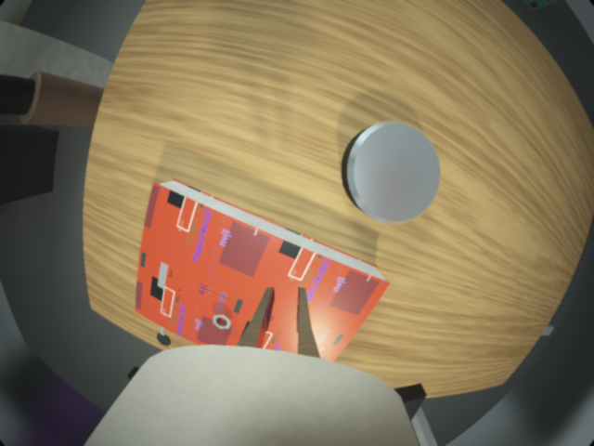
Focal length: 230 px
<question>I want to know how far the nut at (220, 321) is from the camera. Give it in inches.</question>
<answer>Maybe 7.5 in.</answer>
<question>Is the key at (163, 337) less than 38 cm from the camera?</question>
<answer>Yes.</answer>
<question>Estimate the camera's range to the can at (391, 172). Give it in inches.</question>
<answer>Looks like 6.4 in.</answer>
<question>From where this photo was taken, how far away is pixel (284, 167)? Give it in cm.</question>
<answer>That's 19.5 cm.</answer>
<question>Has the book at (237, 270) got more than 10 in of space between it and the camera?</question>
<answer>No.</answer>
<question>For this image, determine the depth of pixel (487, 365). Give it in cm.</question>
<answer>Somewhere near 28.5 cm.</answer>
